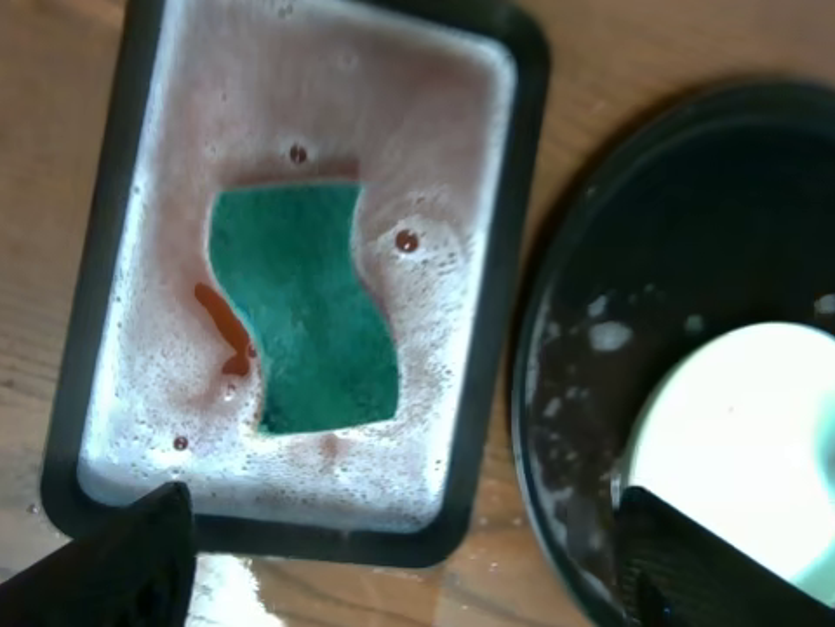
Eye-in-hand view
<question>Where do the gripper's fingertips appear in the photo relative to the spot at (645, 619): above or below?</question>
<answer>Above</answer>
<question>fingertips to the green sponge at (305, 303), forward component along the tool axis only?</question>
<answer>Approx. 16.6 centimeters</answer>
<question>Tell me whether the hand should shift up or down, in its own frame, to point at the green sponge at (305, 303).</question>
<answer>Down</answer>
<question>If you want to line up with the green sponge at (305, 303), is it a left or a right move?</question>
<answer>Left</answer>
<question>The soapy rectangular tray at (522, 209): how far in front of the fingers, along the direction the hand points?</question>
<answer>Approx. 22.6 centimeters</answer>
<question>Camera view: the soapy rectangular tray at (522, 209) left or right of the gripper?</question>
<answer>Right</answer>
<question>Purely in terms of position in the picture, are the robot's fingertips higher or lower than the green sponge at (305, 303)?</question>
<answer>Lower</answer>
